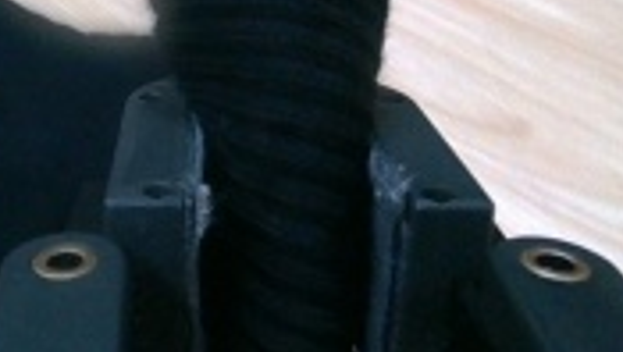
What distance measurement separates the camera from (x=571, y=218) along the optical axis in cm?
26.2

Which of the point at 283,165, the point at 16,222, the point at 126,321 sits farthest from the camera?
the point at 16,222

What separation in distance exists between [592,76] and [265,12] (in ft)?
0.790

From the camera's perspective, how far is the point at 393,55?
30.7 cm

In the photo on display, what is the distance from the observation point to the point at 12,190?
0.259m

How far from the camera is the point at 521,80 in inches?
11.73

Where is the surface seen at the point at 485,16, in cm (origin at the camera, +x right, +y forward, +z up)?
(6.8, 31.9, 6.4)

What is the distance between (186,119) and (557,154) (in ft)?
0.695

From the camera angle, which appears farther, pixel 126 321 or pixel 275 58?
pixel 275 58

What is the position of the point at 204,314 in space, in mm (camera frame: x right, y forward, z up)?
(-12, 84, -15)

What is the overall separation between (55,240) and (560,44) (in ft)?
0.889

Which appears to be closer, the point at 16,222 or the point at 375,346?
the point at 375,346

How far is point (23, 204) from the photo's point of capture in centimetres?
25.6

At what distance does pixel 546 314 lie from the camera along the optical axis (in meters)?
0.068

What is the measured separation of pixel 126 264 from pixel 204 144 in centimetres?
2.1

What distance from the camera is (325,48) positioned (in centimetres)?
8.5

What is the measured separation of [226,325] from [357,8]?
0.038 metres

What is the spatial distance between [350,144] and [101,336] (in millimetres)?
36

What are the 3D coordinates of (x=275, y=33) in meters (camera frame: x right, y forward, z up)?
(-0.004, 0.084, 0.016)

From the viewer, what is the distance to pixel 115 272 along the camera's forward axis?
0.223 feet

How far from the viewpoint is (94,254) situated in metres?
0.070

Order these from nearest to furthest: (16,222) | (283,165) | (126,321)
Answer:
(126,321) < (283,165) < (16,222)

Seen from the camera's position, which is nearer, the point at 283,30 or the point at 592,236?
the point at 283,30
